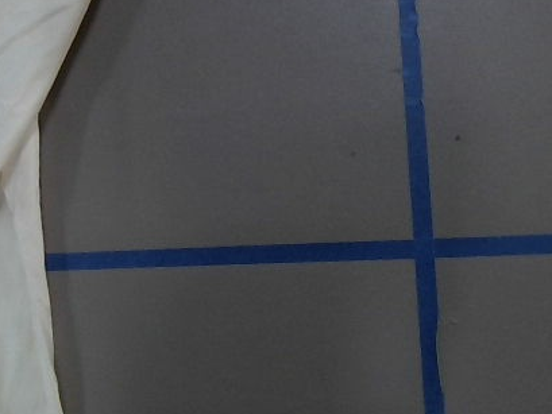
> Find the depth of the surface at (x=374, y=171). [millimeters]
Around 337 millimeters.
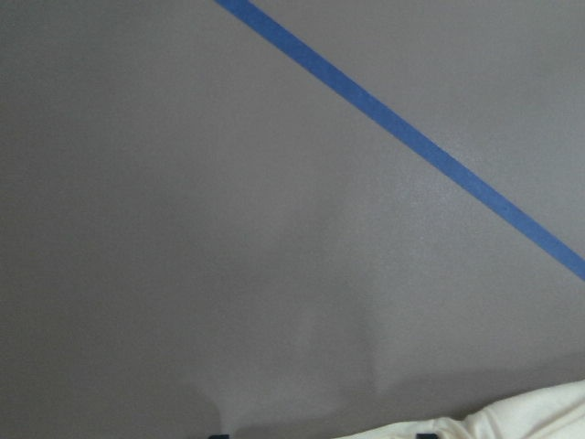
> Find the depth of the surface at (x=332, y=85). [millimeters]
Around 188 millimeters.
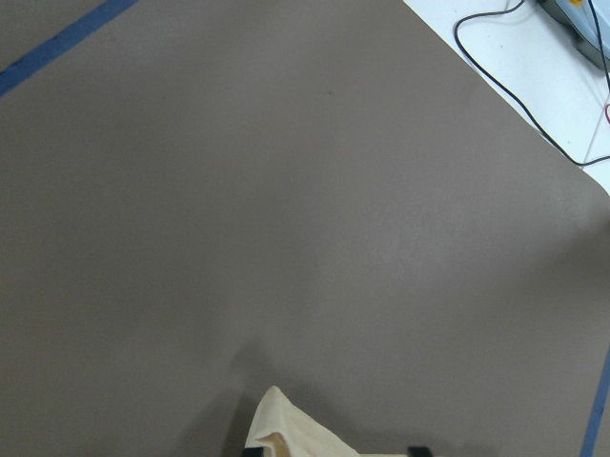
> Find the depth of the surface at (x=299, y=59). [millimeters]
Around 284 millimeters.
